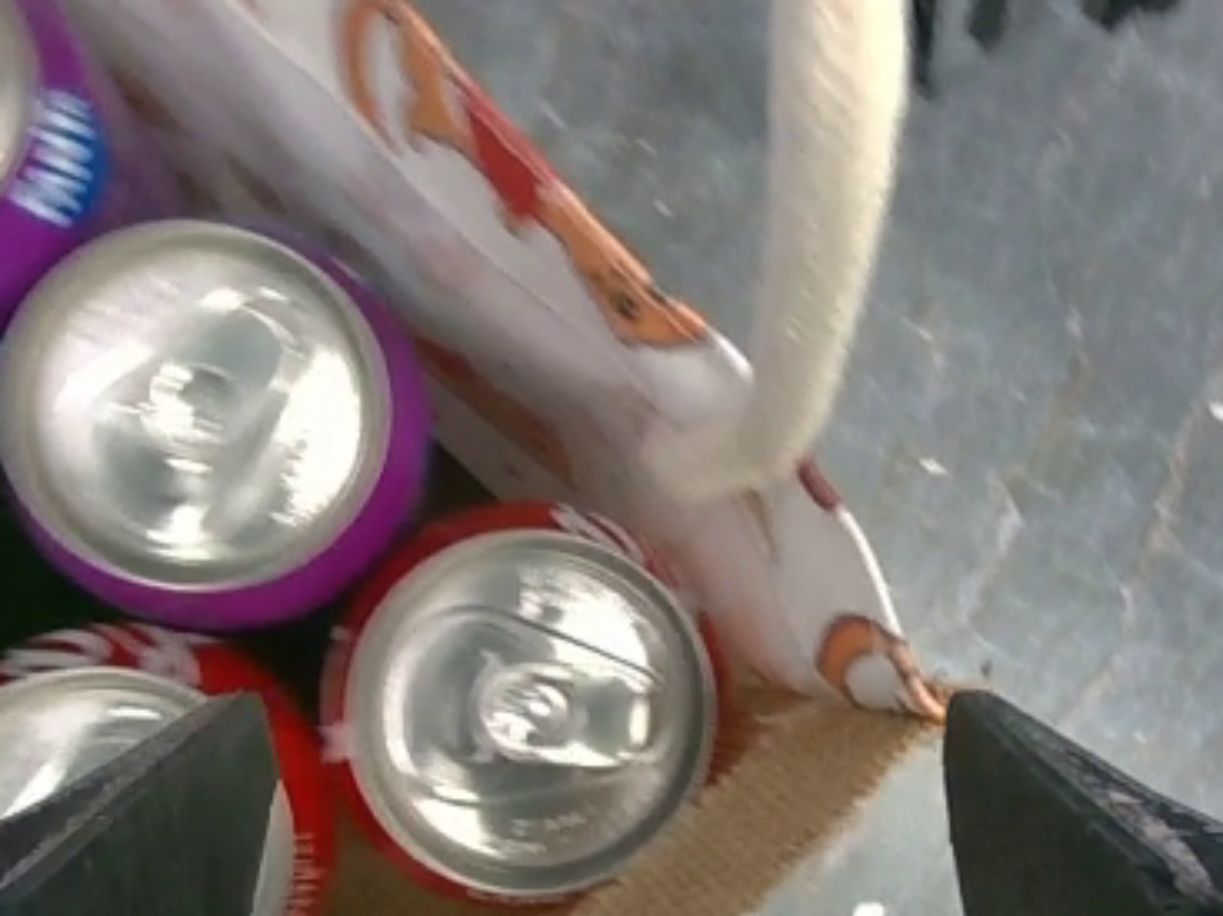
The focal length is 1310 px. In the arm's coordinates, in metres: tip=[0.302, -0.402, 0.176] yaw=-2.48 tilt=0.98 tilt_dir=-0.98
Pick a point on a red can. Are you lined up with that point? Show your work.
Red can: at (501, 707)
Spot straight below the gripper: (573, 709)
Offset right in the picture: about -0.011 m
Offset up in the picture: about 0.001 m
Picture right, in the arm's axes = (cos(yaw), sin(yaw)) = (cos(-2.48), sin(-2.48)) = (-0.789, -0.614)
Picture up, in the arm's axes = (-sin(yaw), cos(yaw)) = (0.614, -0.789)
Move = offset right * picture right + offset up * picture up = -0.011 * (-0.789, -0.614) + 0.001 * (0.614, -0.789) = (0.009, 0.006) m
Goal = tip + move = (0.302, -0.402) + (0.009, 0.006) = (0.311, -0.396) m
Length of the move = sqrt(0.009^2 + 0.006^2) = 0.011 m
Lined up (within 0.02 m)? 0.011 < 0.02, so yes
